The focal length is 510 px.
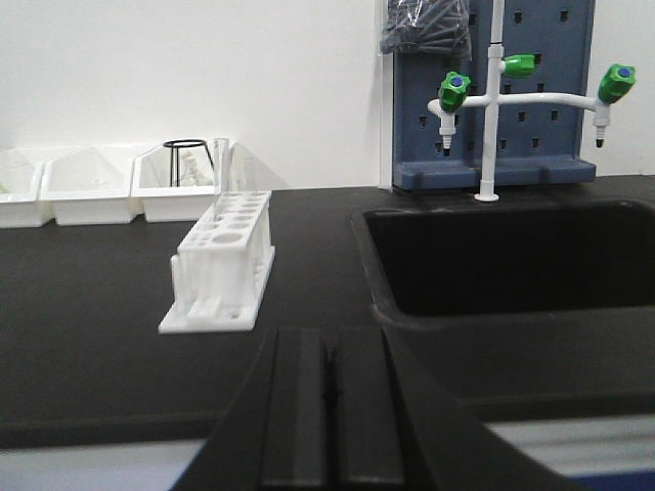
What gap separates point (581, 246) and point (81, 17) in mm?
1060

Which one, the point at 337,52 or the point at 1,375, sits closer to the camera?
the point at 1,375

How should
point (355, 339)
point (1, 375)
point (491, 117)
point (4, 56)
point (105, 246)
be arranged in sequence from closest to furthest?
1. point (355, 339)
2. point (1, 375)
3. point (105, 246)
4. point (491, 117)
5. point (4, 56)

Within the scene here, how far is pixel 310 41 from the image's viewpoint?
104.1 centimetres

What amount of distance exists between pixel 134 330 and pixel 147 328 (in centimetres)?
1.3

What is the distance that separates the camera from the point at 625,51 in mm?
1078

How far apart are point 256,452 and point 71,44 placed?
3.779 ft

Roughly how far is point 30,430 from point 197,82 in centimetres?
80.6

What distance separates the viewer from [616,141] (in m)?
1.138

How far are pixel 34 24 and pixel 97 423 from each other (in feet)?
3.030

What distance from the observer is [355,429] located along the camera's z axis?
8.8cm

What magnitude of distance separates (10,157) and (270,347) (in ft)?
3.754

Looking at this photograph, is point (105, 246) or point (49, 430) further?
point (105, 246)

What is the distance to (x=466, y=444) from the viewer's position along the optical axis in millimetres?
76

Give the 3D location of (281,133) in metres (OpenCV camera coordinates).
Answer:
(-0.102, -0.211, 1.094)

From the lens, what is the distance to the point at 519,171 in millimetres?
1023

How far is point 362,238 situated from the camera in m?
0.796

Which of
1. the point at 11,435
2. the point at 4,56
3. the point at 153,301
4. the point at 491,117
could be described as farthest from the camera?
the point at 4,56

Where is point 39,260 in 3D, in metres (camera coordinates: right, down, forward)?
(-0.427, 0.043, 0.754)

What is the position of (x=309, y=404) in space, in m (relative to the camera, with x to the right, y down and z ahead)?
(-0.004, 0.031, 0.092)

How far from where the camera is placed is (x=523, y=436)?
43.5 cm

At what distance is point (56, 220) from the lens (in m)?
0.918

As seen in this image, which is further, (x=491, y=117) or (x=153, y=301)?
(x=491, y=117)
